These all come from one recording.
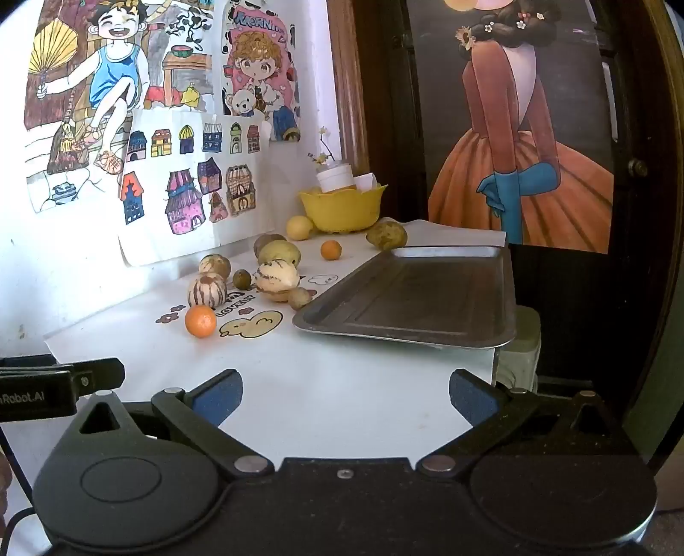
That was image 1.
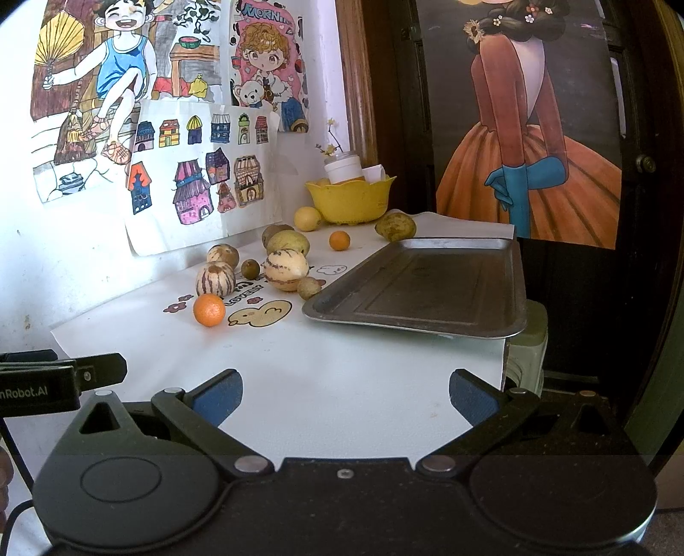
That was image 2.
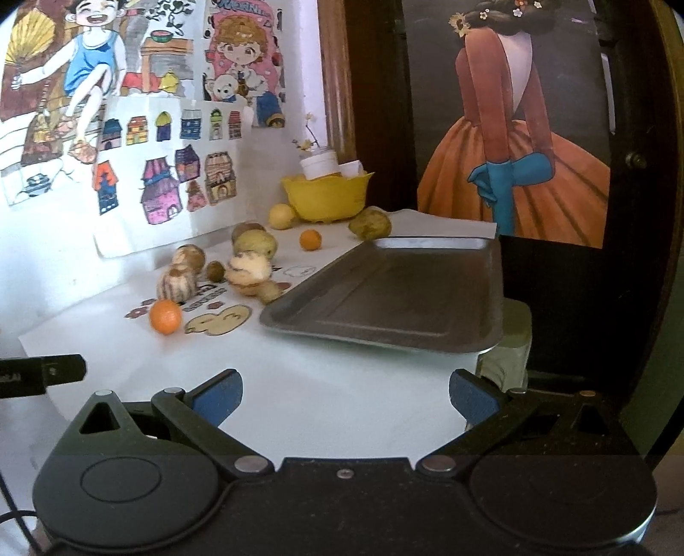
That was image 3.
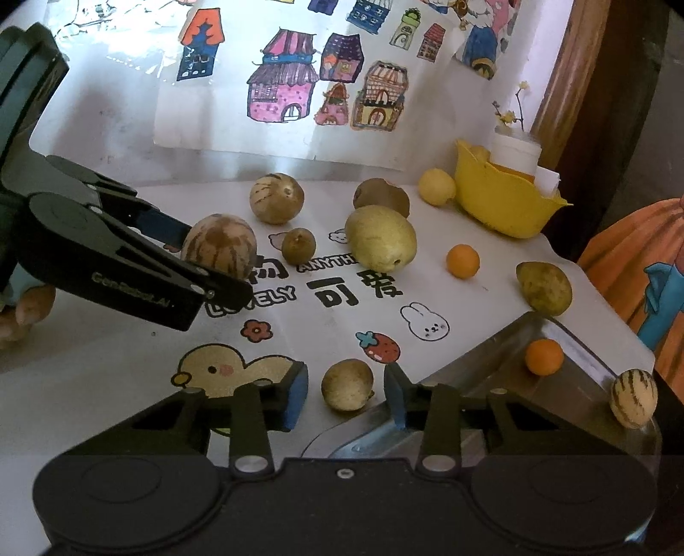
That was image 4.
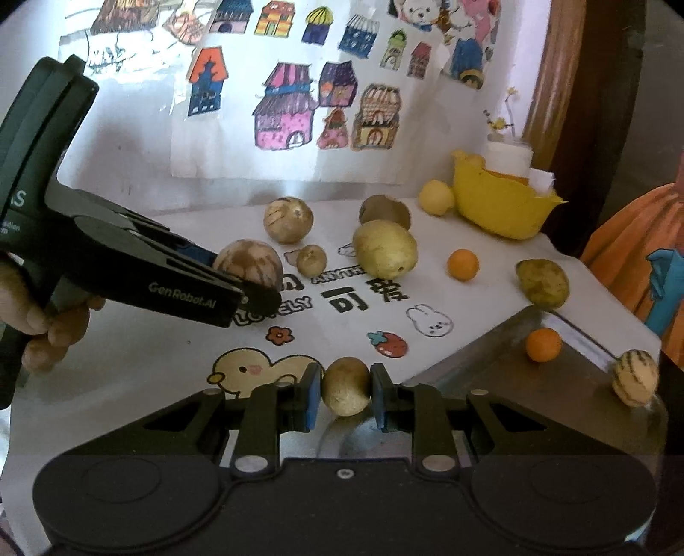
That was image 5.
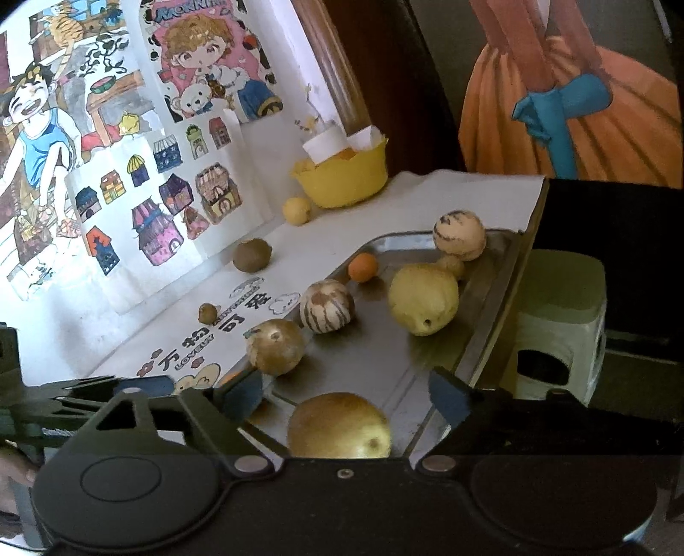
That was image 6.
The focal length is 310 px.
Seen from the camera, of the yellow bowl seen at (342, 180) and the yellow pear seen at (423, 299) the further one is the yellow bowl.
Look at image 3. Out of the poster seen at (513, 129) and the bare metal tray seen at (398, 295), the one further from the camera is the poster.
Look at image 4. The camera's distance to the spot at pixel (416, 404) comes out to 9.9 centimeters.
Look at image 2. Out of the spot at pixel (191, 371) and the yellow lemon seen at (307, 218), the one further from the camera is the yellow lemon seen at (307, 218).
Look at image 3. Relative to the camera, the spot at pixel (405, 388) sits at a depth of 19.8 centimeters.
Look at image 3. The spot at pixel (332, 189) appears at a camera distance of 62.7 centimeters.
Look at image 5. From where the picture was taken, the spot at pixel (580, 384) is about 22.3 centimeters away.
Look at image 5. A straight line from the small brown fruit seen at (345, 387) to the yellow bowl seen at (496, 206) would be 41.4 centimeters long.
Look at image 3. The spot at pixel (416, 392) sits 19.4 centimeters from the camera.
